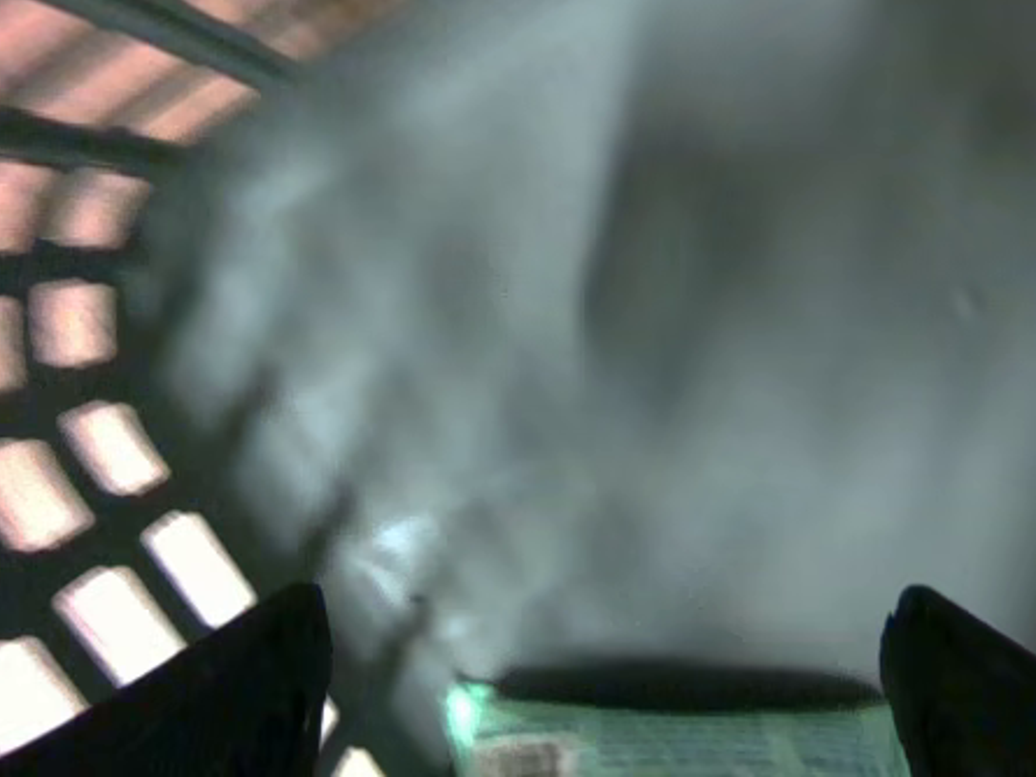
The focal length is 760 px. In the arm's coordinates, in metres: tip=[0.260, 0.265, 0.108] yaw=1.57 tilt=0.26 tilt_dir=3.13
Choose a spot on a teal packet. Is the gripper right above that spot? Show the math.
Teal packet: pixel (515, 738)
Spot straight below the gripper: (597, 424)
Error right in the picture: about -0.020 m
Error up in the picture: about -0.075 m
Picture right, in the arm's axes = (cos(yaw), sin(yaw)) = (cos(1.57), sin(1.57)) = (0.001, 1.000)
Picture up, in the arm's axes = (-sin(yaw), cos(yaw)) = (-1.000, 0.001)
Move = error right * picture right + error up * picture up = -0.020 * (0.001, 1.000) + (-0.075) * (-1.000, 0.001) = (0.075, -0.020) m
New position = tip + move = (0.260, 0.265) + (0.075, -0.020) = (0.335, 0.245) m
Length of the move = sqrt(0.075^2 + (-0.020)^2) = 0.078 m
Lined up (within 0.02 m)? 0.078 >= 0.02, so no
